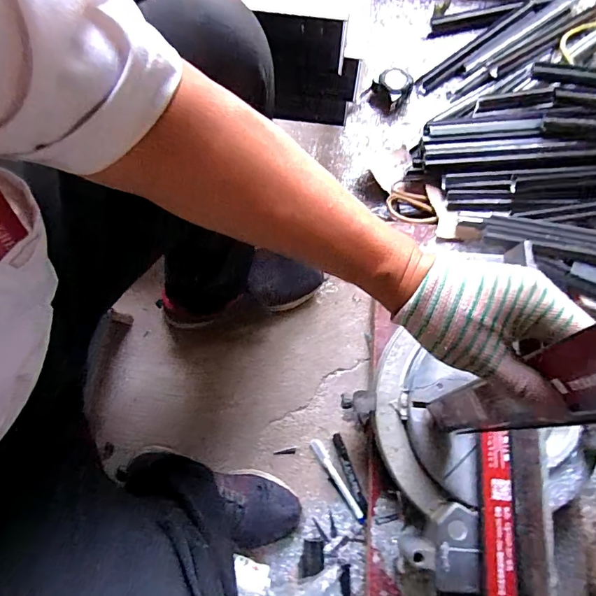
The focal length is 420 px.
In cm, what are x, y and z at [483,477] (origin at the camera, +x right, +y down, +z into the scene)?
(25.4, 24.6, 57.9)

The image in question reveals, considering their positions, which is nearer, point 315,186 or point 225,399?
point 315,186

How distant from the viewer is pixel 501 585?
0.54 metres

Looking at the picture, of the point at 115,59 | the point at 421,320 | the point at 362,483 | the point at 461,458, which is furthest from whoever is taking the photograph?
the point at 362,483

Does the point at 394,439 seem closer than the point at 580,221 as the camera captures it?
Yes

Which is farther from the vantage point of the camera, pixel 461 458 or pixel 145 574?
pixel 461 458

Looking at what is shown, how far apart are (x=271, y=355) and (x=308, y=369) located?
0.07 metres

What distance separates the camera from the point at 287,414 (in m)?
0.73

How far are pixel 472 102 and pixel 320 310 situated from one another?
506 millimetres

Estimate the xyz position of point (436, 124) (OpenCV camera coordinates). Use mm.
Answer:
(257, -320, 780)

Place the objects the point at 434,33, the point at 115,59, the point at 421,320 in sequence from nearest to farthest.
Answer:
the point at 115,59, the point at 421,320, the point at 434,33

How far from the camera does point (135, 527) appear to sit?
33.3 centimetres

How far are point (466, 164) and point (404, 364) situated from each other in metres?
0.38

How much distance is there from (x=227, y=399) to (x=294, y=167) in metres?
0.53

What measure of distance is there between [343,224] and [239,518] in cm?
51.8

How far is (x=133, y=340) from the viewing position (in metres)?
0.75

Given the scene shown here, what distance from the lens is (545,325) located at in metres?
0.26

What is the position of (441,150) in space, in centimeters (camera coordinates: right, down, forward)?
(26.0, -26.9, 76.6)

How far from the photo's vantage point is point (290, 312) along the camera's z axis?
2.481 ft

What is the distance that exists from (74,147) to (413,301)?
23.9 centimetres

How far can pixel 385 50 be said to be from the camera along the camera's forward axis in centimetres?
89.3

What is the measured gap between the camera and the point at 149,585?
0.962 feet

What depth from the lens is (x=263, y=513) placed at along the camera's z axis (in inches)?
25.26
